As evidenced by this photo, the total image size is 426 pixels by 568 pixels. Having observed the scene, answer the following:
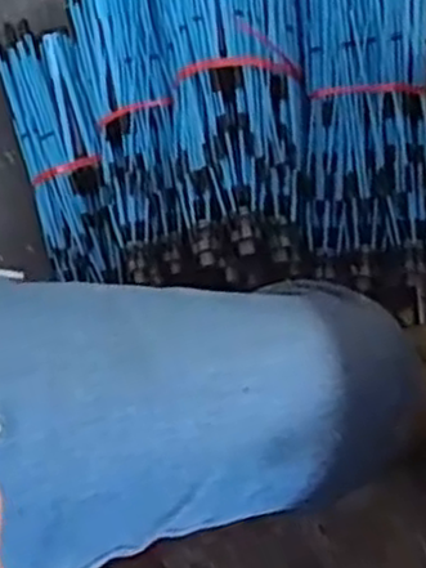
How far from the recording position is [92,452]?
414mm

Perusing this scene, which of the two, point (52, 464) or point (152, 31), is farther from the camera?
point (152, 31)

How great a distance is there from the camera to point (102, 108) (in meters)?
0.86

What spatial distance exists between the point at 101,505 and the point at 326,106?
0.43m

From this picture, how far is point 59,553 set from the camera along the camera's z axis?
435mm

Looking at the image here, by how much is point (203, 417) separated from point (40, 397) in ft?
0.25

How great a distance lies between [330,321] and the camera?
1.484ft

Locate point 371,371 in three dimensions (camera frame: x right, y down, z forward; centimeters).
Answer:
(7.8, 4.3, 45.6)

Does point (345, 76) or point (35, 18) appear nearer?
point (345, 76)

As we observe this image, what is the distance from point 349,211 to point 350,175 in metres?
0.03

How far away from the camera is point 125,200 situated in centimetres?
82.4

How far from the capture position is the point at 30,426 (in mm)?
407

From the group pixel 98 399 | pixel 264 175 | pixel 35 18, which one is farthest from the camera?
pixel 35 18

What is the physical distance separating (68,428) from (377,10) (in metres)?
0.48

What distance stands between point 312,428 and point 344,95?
1.240ft

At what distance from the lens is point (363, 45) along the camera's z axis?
73.0 centimetres

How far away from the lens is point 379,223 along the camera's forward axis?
74.7 cm

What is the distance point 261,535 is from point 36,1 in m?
0.64

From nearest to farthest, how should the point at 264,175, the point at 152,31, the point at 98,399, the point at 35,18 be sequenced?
the point at 98,399 < the point at 264,175 < the point at 152,31 < the point at 35,18

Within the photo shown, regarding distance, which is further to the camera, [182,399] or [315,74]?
[315,74]

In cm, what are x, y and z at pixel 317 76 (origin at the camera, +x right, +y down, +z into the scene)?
(8.8, -17.4, 74.8)

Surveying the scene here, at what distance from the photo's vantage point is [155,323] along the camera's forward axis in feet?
1.40

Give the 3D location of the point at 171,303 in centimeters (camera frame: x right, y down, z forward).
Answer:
(-2.0, 0.9, 44.5)
